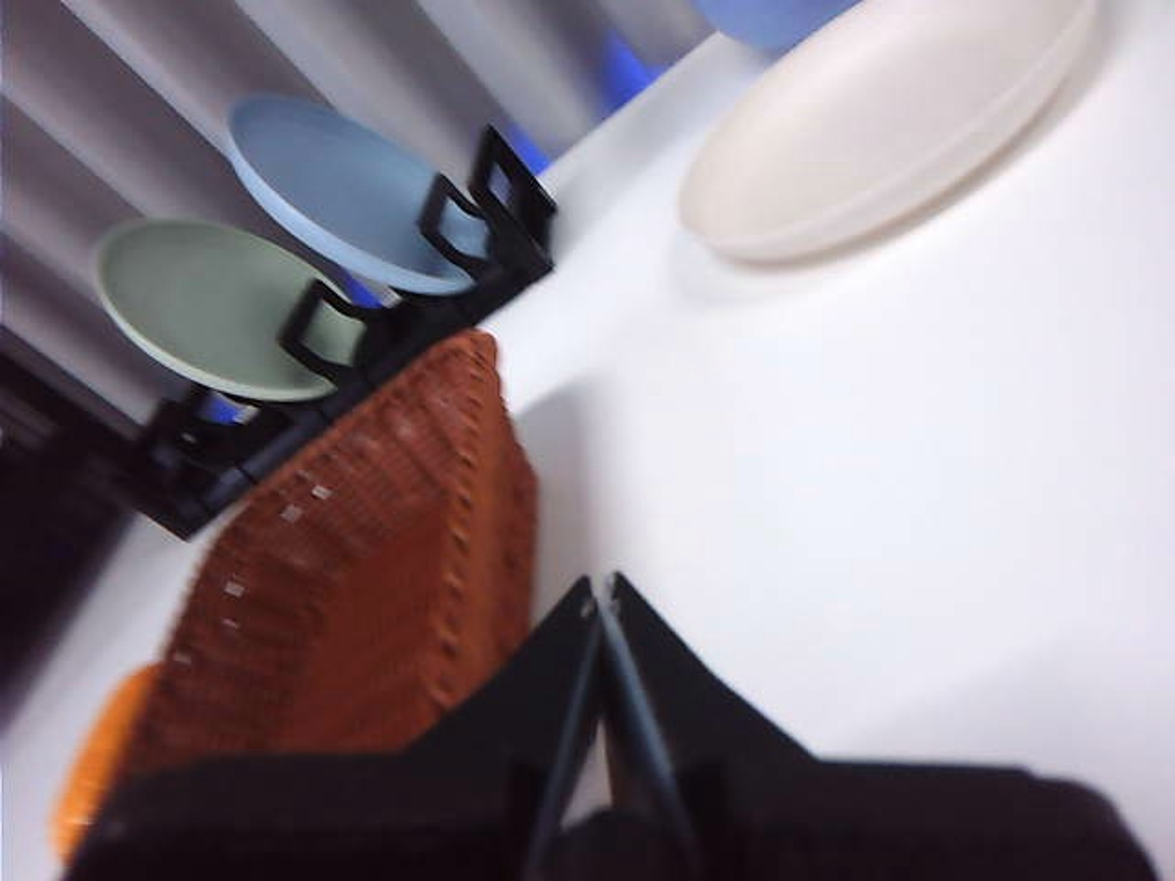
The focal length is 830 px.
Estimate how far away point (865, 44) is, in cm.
44.9
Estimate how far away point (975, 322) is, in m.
0.282
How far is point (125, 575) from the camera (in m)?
0.774
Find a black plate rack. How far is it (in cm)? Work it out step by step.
Location: (193, 463)
Opposite edges: (145, 515), (537, 183)
Apparent size = sqrt((537 - 145)^2 + (515 - 183)^2) = 514 px
Real size ≈ 42.6 cm
Distance from the camera = focal length * real size / apparent size = 830 * 42.6 / 514 = 68.8 cm
